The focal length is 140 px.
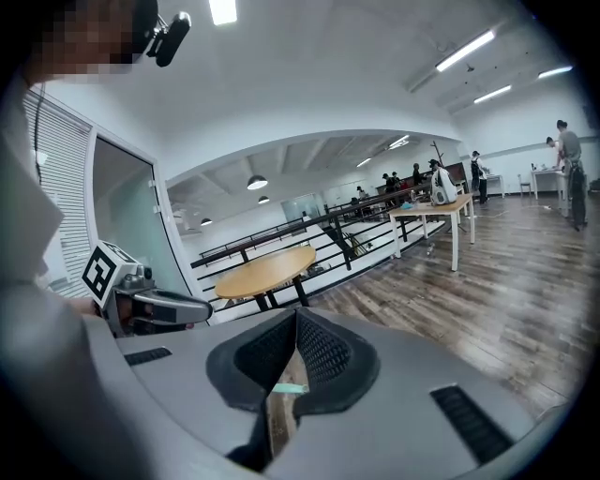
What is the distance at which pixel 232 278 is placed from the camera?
1225 millimetres

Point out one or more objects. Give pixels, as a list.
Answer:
- dustpan (292, 388)

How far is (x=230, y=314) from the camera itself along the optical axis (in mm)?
1777

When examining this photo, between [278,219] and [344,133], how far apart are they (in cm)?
539.5

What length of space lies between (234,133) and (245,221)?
5.45 metres

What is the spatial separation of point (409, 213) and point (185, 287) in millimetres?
3033

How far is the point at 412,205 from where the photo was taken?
5.680 feet

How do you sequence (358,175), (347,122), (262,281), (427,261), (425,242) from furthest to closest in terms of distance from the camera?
(358,175) → (425,242) → (347,122) → (427,261) → (262,281)

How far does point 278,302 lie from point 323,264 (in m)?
0.90

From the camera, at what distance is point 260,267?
1.34 meters

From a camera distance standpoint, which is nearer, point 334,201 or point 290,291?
point 290,291

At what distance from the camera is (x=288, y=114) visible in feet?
5.53

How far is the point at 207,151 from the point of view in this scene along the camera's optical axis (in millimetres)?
1528

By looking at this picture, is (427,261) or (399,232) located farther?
(399,232)

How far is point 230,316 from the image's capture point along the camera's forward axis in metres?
1.75

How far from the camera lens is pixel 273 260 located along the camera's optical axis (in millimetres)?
1445

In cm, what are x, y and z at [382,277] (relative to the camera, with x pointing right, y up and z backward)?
(113.8, -56.4, -171.7)

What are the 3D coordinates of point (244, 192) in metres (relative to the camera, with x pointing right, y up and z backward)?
(-2.638, 2.116, -6.462)
